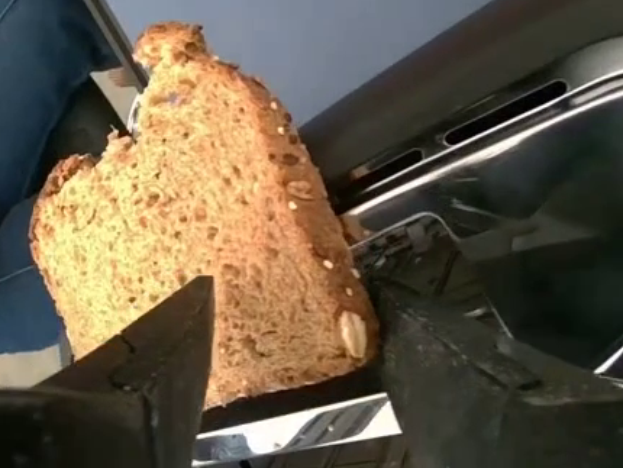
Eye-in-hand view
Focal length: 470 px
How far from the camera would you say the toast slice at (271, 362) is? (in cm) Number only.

11.5

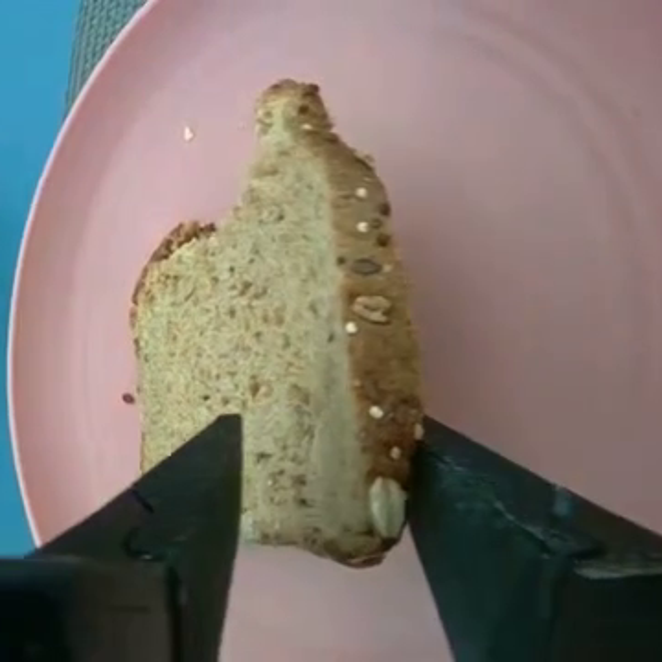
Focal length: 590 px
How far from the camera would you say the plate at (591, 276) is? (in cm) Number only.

10.9

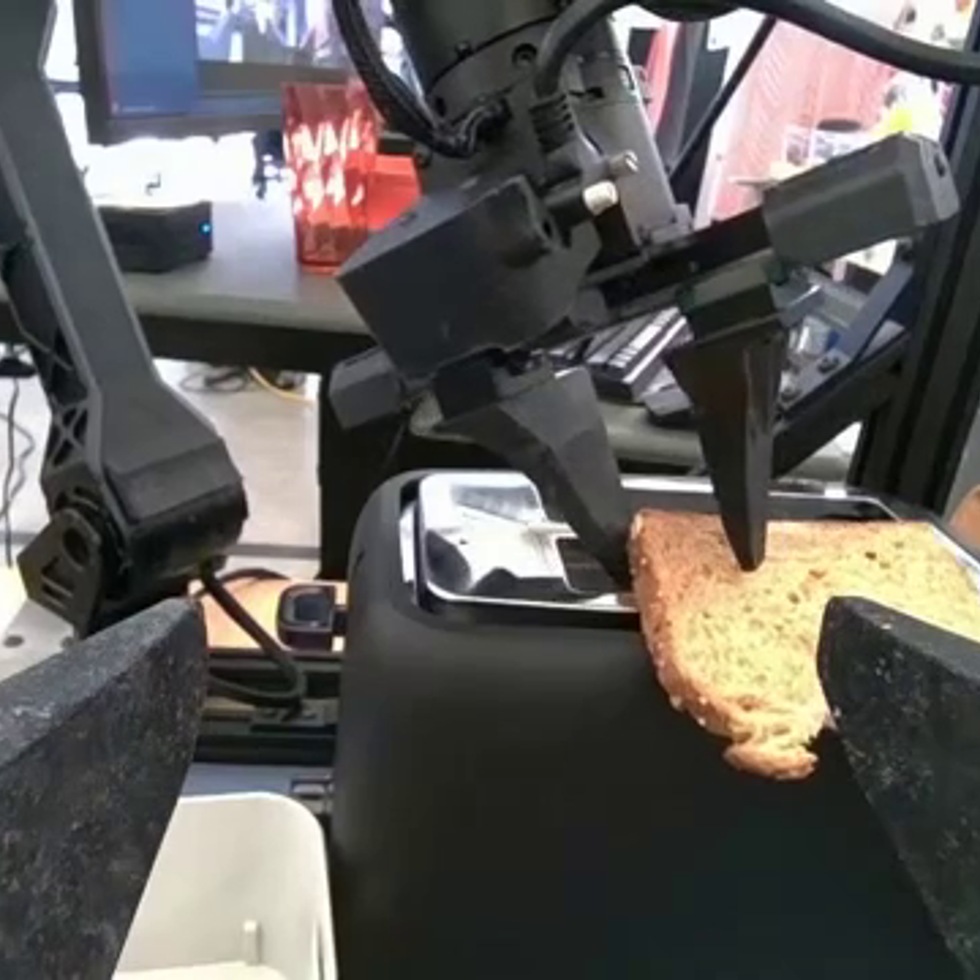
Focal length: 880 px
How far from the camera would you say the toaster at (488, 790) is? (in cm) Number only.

26.0

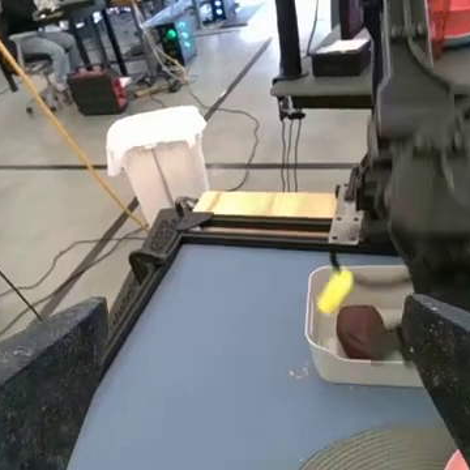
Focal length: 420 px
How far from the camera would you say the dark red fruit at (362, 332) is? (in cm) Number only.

52.0

